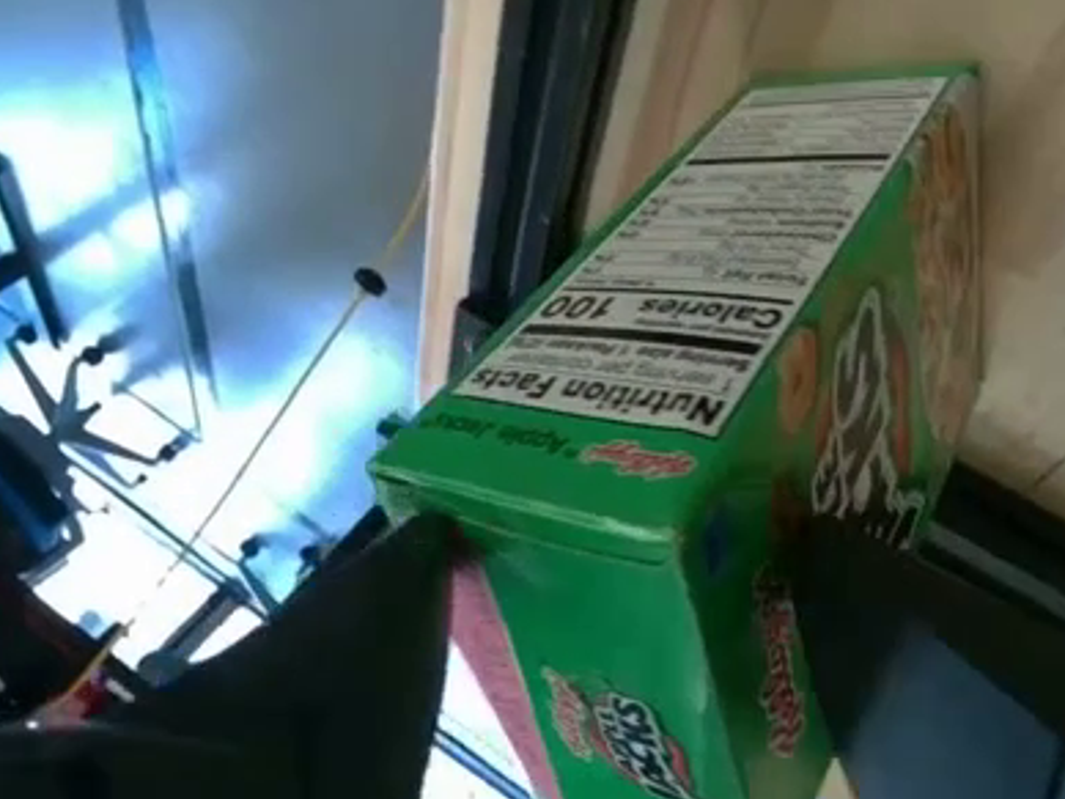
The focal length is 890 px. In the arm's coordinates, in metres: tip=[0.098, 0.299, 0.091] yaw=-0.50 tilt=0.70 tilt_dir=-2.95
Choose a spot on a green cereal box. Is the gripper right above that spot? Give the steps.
Green cereal box: at (772, 396)
Going straight down, the gripper lands at: (640, 558)
Error right in the picture ≈ 0.009 m
Error up in the picture ≈ 0.025 m
Picture right, in the arm's axes = (cos(yaw), sin(yaw)) = (cos(-0.50), sin(-0.50)) = (0.878, -0.479)
Picture up, in the arm's axes = (-sin(yaw), cos(yaw)) = (0.479, 0.878)
Move = error right × picture right + error up × picture up = 0.009 × (0.878, -0.479) + 0.025 × (0.479, 0.878) = (0.020, 0.018) m
Target = tip + move = (0.098, 0.299) + (0.020, 0.018) = (0.118, 0.317) m
Distance to move = √(0.020² + 0.018²) = 0.027 m
Lined up (within 0.02 m)? 0.027 ≥ 0.02, so no
